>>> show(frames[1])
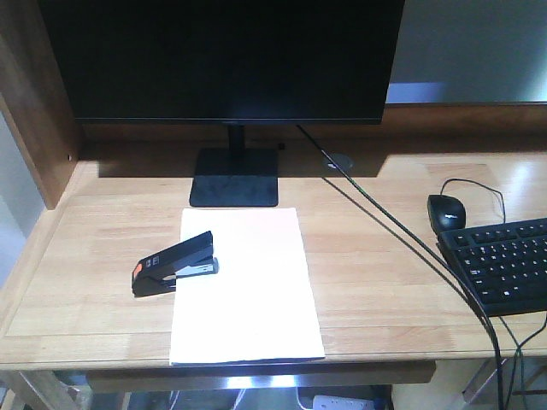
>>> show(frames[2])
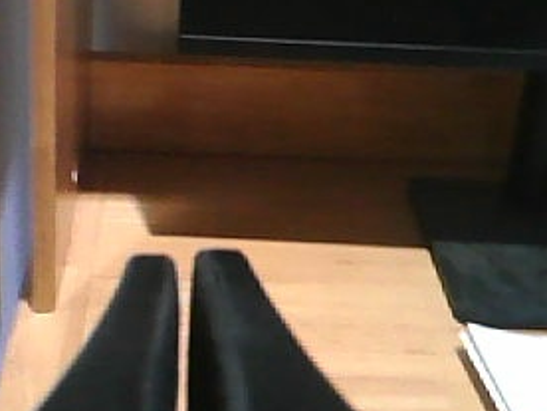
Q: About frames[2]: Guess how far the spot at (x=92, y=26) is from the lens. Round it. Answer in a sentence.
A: It's roughly 74 centimeters from the lens.
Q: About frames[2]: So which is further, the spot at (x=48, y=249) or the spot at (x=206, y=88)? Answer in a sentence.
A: The spot at (x=206, y=88) is the farther one.
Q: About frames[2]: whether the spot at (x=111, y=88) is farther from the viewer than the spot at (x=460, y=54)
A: Yes.
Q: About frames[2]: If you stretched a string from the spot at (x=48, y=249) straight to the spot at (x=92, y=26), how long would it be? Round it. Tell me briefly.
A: About 23 centimeters.
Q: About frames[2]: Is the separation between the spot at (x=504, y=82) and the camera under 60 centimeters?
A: No.
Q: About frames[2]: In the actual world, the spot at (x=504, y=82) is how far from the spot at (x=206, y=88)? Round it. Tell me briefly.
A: Roughly 23 centimeters in a straight line.
